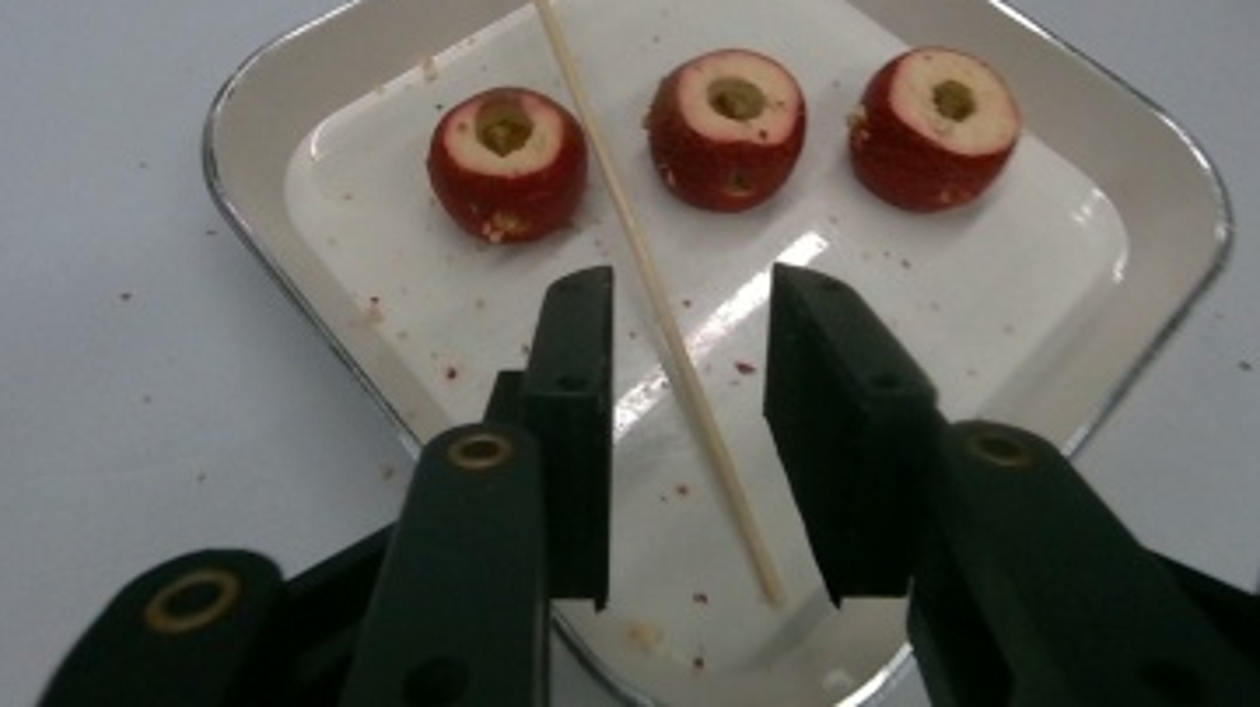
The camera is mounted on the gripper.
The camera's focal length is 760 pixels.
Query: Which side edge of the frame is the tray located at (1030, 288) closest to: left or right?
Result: Right
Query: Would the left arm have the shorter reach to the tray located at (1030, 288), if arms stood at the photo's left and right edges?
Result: No
